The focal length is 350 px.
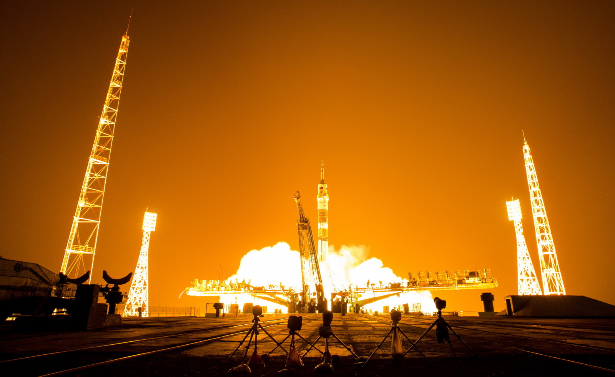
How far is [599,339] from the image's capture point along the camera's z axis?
1159 centimetres

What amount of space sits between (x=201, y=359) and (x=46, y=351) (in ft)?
14.8

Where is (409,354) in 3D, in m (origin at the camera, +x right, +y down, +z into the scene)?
(2.59, 4.22, 8.91)

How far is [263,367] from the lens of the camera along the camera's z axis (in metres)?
7.46

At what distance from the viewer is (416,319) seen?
107 feet

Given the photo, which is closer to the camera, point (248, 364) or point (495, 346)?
point (248, 364)

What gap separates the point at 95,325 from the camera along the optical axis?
59.6 feet

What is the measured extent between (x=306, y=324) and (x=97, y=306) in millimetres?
12581

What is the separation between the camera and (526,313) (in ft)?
105

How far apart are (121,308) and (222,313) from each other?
2348 centimetres

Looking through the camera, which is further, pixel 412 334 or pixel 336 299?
pixel 336 299

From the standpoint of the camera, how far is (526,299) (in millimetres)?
33844

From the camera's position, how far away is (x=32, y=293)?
2784 centimetres

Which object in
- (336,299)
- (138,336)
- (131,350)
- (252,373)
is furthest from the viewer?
(336,299)

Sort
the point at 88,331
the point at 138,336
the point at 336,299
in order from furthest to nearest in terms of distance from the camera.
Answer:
1. the point at 336,299
2. the point at 88,331
3. the point at 138,336

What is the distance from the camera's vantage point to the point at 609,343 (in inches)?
415

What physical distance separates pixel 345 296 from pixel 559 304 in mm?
45731

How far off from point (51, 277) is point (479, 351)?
36307 millimetres

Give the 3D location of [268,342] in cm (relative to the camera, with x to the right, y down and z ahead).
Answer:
(-129, 515, 1167)

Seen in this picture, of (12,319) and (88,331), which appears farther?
(12,319)

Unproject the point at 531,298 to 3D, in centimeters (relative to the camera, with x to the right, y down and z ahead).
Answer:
(2126, 1049, 3331)

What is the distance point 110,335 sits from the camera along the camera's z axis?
14258 mm

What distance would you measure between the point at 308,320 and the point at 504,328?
17.3m
